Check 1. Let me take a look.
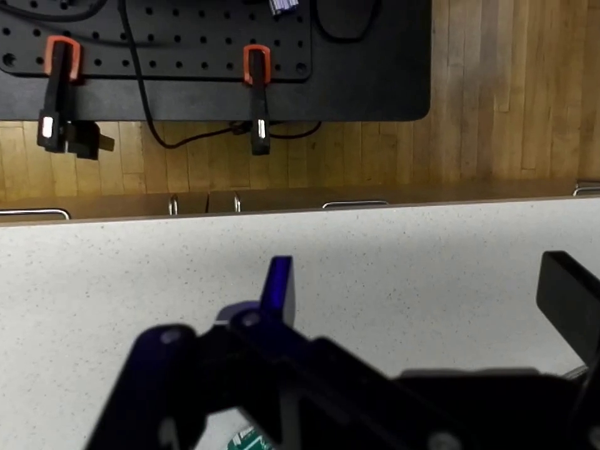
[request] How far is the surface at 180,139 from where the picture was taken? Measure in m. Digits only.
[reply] 1.26
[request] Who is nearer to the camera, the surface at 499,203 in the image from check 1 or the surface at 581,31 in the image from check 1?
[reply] surface at 499,203 in the image from check 1
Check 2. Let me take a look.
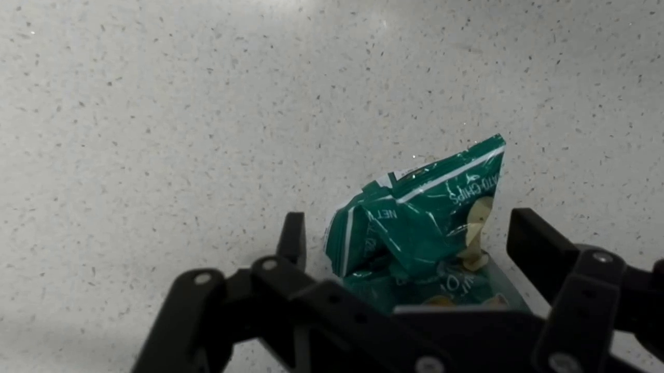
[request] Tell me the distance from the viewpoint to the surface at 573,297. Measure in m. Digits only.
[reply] 0.09
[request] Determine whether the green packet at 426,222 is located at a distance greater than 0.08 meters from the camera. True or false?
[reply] true
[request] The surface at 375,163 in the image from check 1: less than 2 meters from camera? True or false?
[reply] true
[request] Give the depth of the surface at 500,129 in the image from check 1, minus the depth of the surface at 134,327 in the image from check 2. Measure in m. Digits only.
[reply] 1.18
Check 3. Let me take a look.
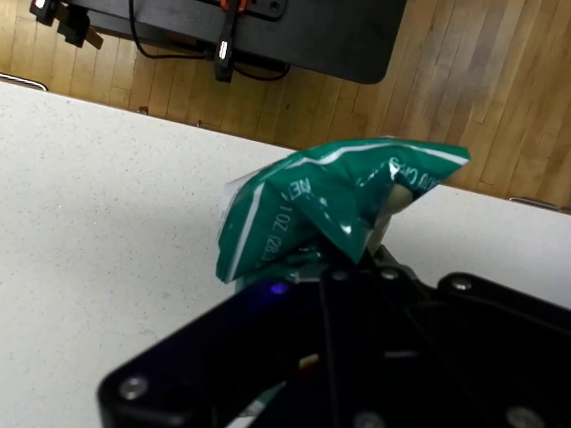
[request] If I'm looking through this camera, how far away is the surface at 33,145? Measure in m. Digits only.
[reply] 0.50
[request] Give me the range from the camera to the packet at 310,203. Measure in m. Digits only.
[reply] 0.14
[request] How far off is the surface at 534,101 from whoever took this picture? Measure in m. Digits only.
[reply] 1.46
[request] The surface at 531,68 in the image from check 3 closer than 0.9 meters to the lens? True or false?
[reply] false
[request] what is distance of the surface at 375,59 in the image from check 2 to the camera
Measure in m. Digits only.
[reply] 0.22
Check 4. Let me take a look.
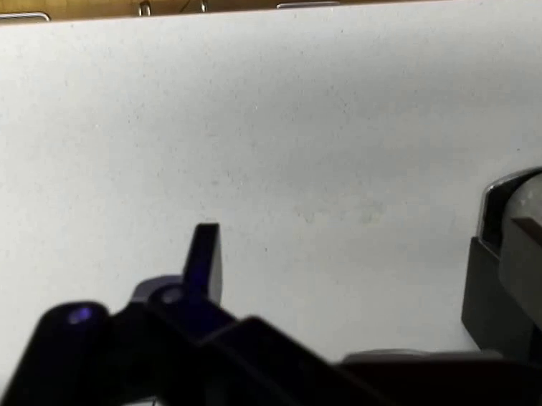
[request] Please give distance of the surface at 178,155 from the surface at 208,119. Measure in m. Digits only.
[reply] 0.07
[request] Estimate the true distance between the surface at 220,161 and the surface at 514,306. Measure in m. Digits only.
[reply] 0.44
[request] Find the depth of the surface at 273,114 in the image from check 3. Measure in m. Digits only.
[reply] 1.32
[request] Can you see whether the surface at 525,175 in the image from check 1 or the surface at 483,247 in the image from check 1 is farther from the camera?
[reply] surface at 525,175 in the image from check 1
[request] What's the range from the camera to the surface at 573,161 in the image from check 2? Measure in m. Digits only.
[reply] 0.23
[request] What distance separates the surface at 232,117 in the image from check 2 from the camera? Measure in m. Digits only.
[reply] 0.21
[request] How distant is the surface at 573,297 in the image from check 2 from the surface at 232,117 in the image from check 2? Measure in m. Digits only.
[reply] 0.18
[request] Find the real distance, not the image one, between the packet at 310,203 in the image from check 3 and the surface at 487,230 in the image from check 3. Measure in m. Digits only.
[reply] 0.57
